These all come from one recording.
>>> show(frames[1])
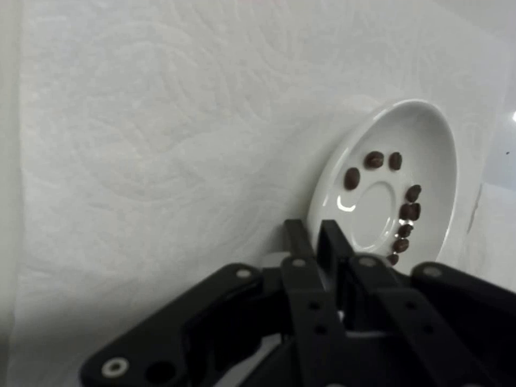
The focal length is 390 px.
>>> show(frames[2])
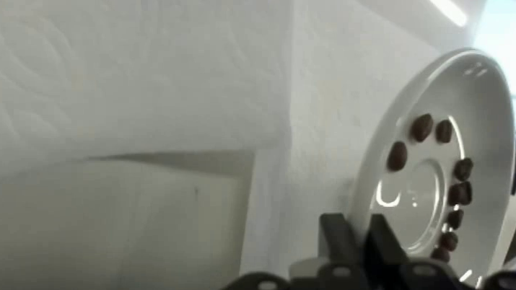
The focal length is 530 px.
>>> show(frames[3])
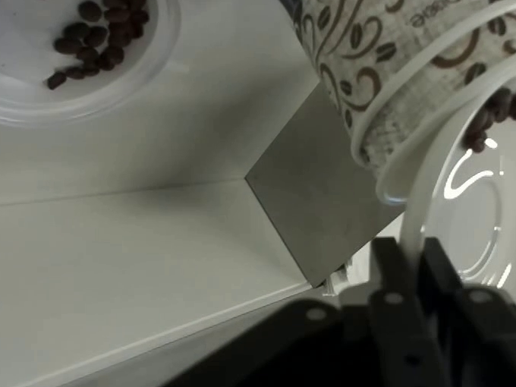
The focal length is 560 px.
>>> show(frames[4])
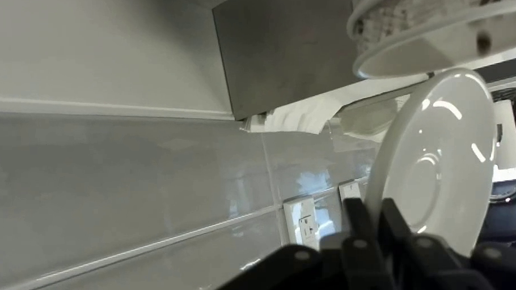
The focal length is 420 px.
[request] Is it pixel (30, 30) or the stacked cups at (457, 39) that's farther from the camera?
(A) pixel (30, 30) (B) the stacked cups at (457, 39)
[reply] A
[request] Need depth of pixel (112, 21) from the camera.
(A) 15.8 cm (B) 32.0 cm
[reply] B
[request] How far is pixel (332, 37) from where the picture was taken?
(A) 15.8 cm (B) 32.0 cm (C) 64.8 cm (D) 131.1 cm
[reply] B
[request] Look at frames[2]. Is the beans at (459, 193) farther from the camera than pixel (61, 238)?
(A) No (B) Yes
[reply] B
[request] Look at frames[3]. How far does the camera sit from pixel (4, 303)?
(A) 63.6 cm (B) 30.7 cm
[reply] B
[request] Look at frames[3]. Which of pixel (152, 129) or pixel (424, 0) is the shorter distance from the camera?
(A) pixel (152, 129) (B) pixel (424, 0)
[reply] B
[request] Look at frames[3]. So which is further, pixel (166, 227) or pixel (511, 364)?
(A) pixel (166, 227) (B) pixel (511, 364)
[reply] A
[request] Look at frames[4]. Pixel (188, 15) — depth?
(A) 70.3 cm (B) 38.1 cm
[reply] B
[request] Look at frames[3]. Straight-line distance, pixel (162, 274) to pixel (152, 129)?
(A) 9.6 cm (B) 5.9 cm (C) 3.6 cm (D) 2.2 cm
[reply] A
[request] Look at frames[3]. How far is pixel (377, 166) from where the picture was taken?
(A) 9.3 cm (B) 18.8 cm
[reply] B
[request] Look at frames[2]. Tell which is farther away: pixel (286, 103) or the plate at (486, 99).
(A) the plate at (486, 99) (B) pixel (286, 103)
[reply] B
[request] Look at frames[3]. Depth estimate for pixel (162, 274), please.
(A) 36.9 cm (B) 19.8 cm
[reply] A
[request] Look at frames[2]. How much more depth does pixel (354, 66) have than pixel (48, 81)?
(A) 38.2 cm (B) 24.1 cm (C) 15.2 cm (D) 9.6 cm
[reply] C
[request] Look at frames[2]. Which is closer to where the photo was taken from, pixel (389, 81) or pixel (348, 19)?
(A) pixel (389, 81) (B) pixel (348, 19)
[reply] B
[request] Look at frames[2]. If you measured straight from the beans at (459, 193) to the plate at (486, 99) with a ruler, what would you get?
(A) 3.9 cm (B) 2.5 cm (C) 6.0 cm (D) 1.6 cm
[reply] A
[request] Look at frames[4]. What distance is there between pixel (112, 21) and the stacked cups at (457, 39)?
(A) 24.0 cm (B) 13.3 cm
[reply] A
